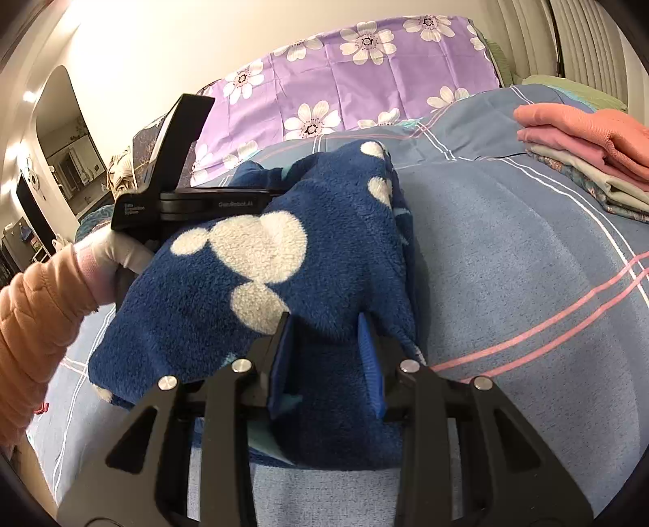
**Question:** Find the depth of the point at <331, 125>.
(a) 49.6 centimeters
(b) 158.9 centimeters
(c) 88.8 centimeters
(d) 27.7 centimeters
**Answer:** c

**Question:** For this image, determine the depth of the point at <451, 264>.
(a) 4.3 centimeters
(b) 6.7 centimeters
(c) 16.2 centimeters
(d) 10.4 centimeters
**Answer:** c

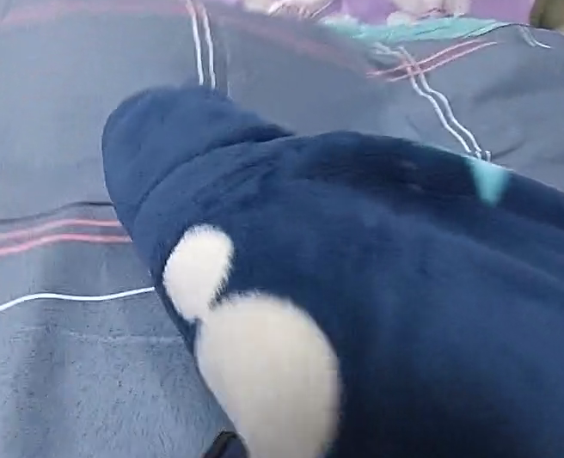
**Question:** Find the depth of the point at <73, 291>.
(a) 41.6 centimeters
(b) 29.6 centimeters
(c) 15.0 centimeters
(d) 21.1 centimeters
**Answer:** d

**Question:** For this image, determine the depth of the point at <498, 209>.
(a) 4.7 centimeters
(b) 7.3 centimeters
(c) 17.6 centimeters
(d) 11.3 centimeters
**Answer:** c

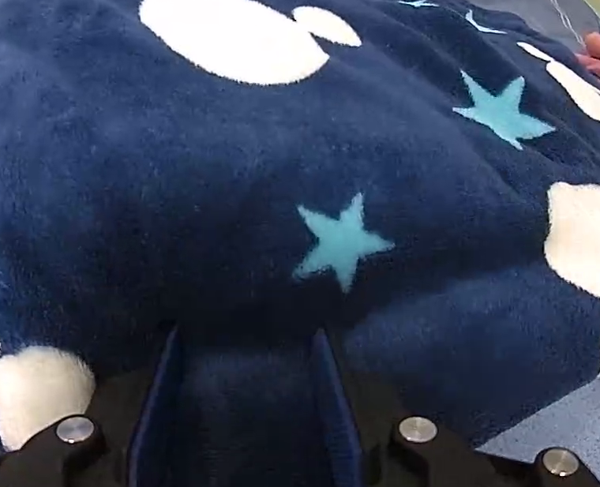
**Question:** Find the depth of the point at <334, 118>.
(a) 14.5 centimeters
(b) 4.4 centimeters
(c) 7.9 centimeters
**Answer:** a

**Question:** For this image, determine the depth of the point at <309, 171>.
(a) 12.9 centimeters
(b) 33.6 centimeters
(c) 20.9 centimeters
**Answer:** a

